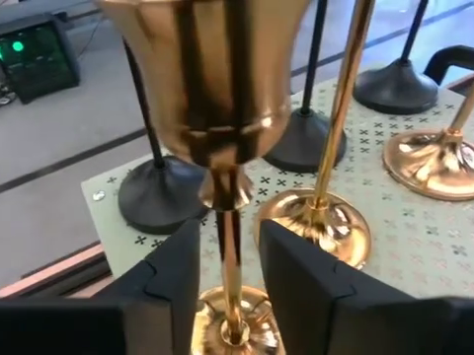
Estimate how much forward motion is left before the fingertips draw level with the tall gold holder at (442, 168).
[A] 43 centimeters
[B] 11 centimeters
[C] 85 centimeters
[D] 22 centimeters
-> [B] 11 centimeters
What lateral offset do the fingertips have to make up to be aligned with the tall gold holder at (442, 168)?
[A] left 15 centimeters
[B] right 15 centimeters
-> [B] right 15 centimeters
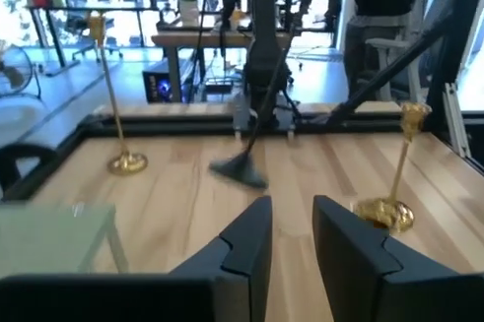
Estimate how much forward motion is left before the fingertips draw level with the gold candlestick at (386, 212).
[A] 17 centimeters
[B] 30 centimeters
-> [B] 30 centimeters
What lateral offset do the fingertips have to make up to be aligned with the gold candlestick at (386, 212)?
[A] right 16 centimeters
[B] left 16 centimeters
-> [A] right 16 centimeters
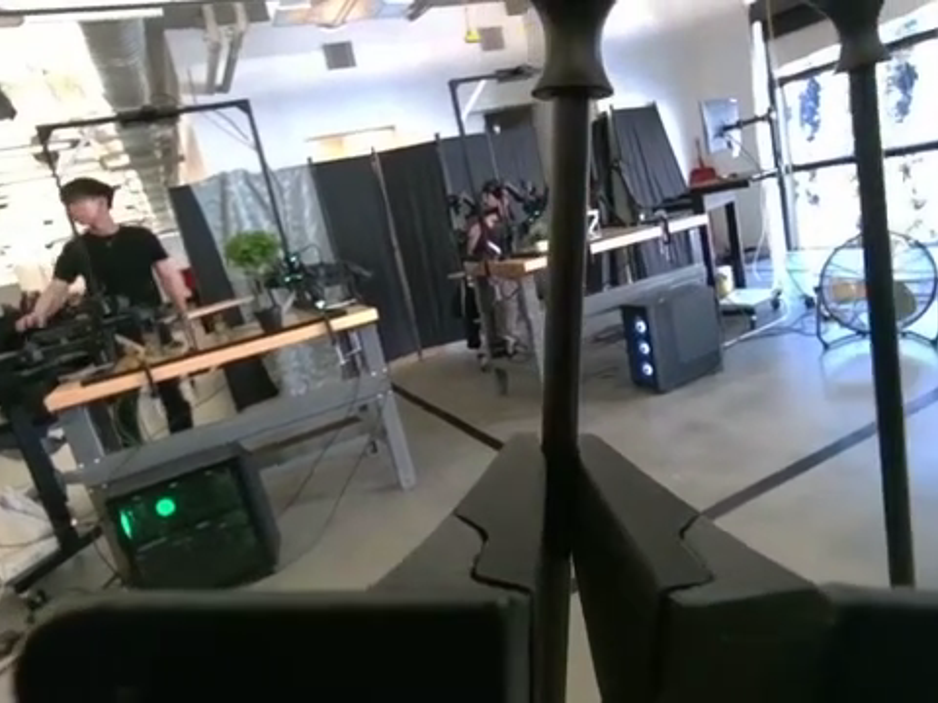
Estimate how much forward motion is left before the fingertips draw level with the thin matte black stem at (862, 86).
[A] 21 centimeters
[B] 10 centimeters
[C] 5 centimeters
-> [C] 5 centimeters
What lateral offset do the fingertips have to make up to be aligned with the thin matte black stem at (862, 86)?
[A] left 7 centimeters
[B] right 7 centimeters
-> [B] right 7 centimeters
